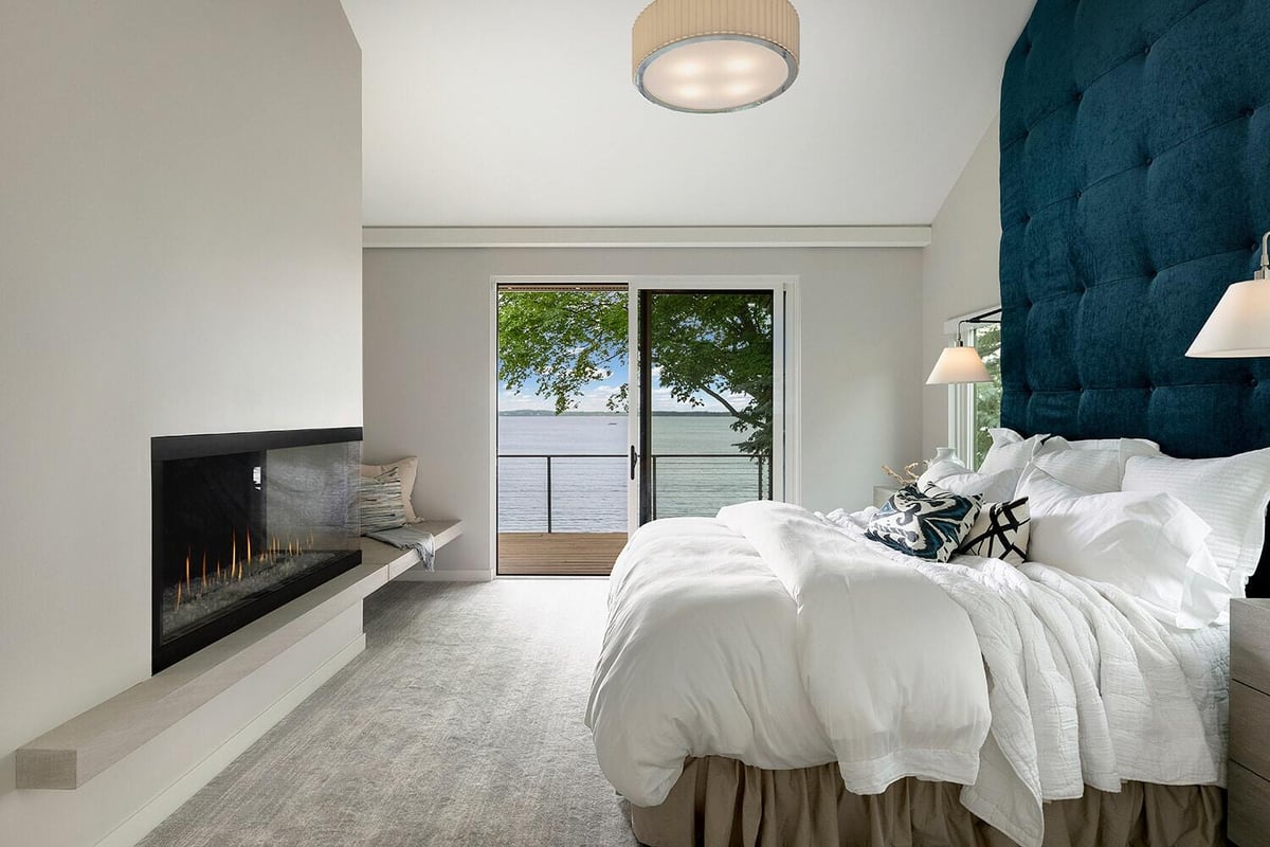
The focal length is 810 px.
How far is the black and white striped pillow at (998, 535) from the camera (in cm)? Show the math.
Endpoints: (956, 550), (1027, 550)
Real size: about 23.8 cm
Size in the image = 1027 - 956 = 71 px
Depth = focal length * real size / size in the image = 810 * 23.8 / 71 = 271.5 cm
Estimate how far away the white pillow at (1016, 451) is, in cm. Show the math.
Endpoints: (989, 431), (1067, 442)
Real size: about 33.4 cm
Size in the image = sqrt((1067 - 989)^2 + (442 - 431)^2) = 79 px
Depth = focal length * real size / size in the image = 810 * 33.4 / 79 = 342.5 cm
